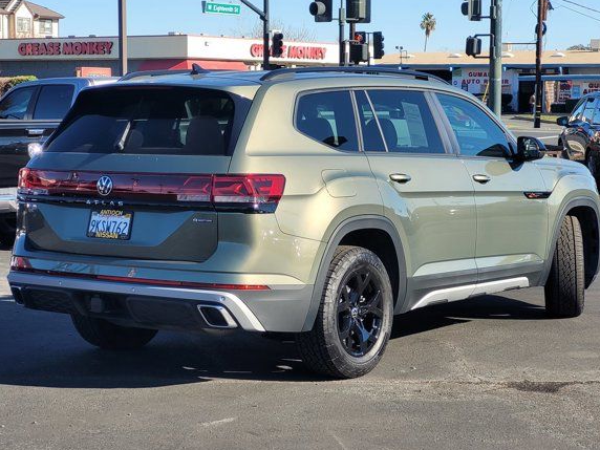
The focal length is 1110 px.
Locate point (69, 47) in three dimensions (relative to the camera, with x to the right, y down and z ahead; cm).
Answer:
(-1494, -1150, 7209)

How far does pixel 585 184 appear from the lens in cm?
879

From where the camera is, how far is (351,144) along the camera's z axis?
677 centimetres

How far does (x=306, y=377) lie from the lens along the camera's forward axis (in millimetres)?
6773

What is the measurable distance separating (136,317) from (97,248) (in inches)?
18.8

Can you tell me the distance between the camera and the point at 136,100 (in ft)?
21.8

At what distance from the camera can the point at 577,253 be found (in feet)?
28.2

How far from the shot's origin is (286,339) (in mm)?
6663

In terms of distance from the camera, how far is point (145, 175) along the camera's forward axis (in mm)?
6168

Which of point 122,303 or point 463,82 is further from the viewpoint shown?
point 463,82

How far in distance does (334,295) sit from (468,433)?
1.20 meters

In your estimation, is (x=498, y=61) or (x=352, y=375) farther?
(x=498, y=61)

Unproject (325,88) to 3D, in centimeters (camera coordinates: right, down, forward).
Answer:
(16, -83, 680)

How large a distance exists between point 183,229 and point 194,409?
3.22 feet

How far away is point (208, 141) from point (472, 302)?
4.10 metres

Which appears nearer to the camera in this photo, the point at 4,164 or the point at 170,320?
the point at 170,320

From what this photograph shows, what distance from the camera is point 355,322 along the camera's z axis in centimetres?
667

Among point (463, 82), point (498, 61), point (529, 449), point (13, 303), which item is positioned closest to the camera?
point (529, 449)

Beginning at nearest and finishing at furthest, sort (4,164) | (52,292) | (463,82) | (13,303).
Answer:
(52,292) < (13,303) < (4,164) < (463,82)

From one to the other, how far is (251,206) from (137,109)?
1132mm

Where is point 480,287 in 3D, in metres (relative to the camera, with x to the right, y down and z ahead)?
(1.26, 0.44, 7.72)

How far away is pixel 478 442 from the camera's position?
215 inches

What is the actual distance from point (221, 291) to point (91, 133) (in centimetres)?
147
